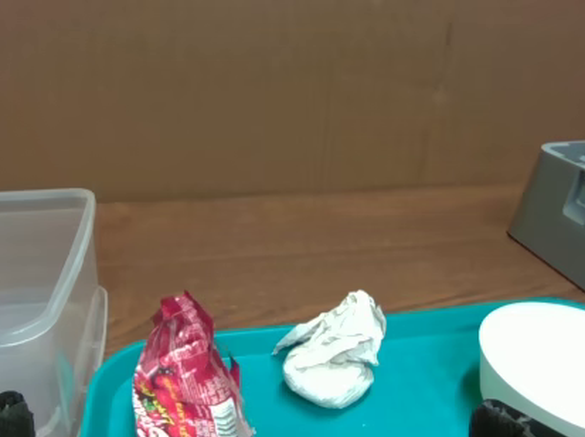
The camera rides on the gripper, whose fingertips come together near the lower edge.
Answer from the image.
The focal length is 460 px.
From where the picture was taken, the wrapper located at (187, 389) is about 29.0 centimetres away.
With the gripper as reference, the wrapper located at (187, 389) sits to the left.
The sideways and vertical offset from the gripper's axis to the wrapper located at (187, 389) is 4.0 centimetres to the left and 13.1 centimetres down.
